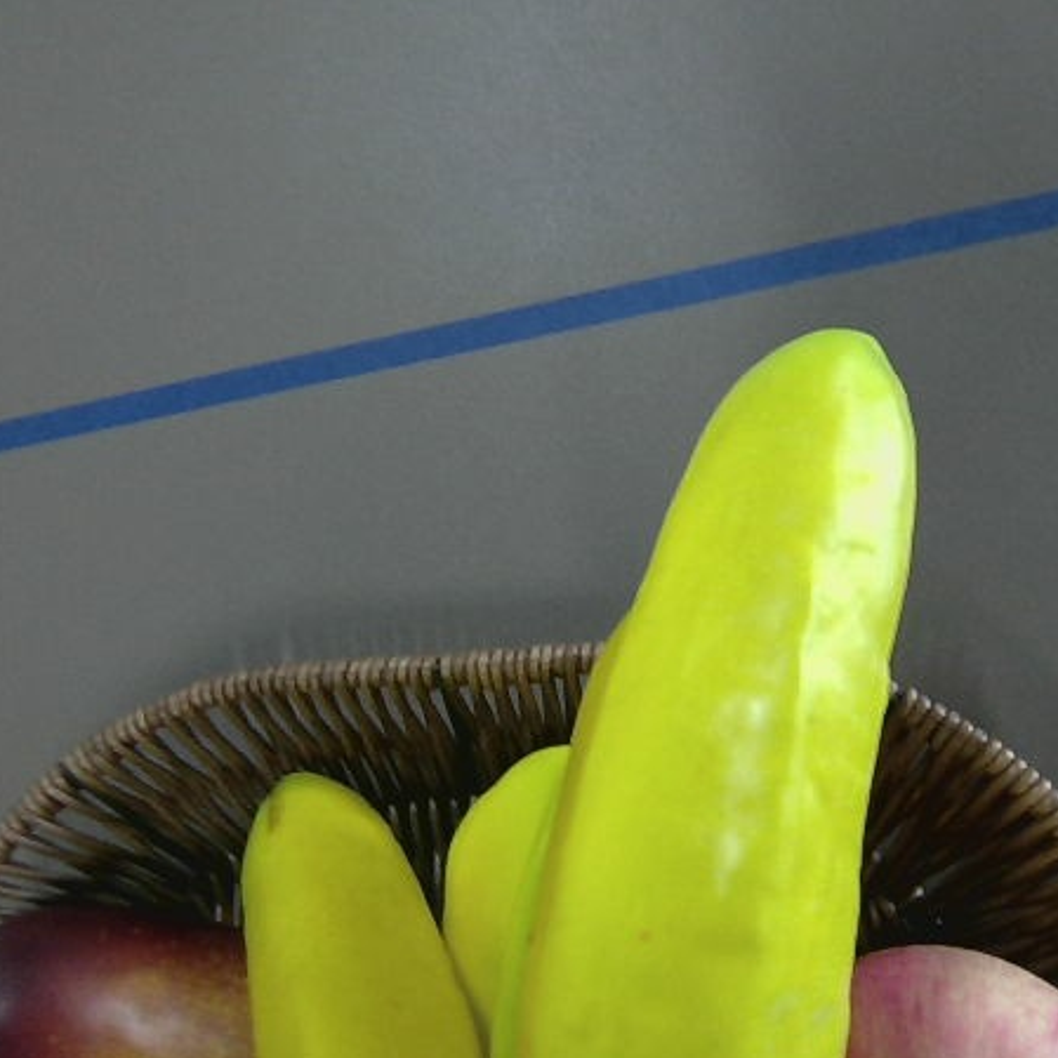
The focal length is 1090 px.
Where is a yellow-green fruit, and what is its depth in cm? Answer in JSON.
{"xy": [364, 1026], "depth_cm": 21.3}
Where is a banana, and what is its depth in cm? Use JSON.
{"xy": [496, 861], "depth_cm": 23.6}
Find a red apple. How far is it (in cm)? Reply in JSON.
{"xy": [81, 1004], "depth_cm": 24.6}
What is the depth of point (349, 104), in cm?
34.2
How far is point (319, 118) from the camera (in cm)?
34.3
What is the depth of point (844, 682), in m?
0.149
